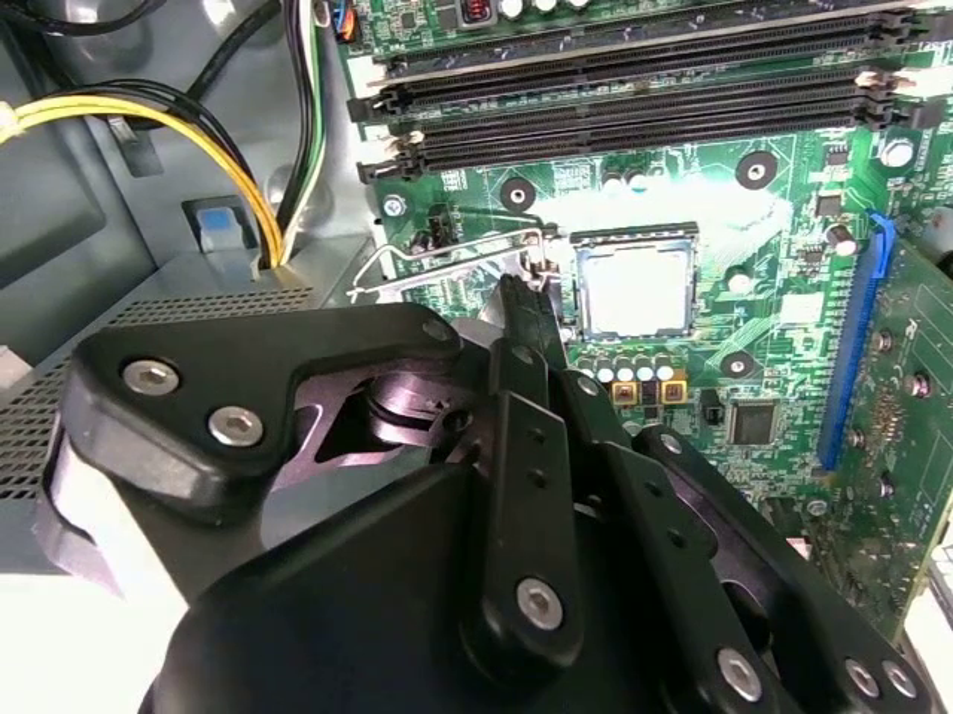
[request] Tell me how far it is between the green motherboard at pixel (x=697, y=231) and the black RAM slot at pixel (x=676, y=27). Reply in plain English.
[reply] The vector from the green motherboard at pixel (x=697, y=231) to the black RAM slot at pixel (x=676, y=27) has a length of 67mm.
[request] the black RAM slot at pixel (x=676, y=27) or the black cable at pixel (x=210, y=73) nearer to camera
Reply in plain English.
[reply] In the depth comparison of the black RAM slot at pixel (x=676, y=27) and the black cable at pixel (x=210, y=73), the closer one is the black RAM slot.
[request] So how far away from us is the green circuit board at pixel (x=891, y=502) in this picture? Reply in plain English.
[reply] The estimated depth of the green circuit board at pixel (x=891, y=502) from the camera is 185mm.
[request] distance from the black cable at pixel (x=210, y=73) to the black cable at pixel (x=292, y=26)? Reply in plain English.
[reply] The estimated distance from the black cable at pixel (x=292, y=26) to the black cable at pixel (x=210, y=73) is 42mm.
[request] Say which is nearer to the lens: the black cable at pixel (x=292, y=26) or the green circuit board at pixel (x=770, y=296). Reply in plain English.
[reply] Out of the black cable at pixel (x=292, y=26) and the green circuit board at pixel (x=770, y=296), closest to the camera is the black cable.
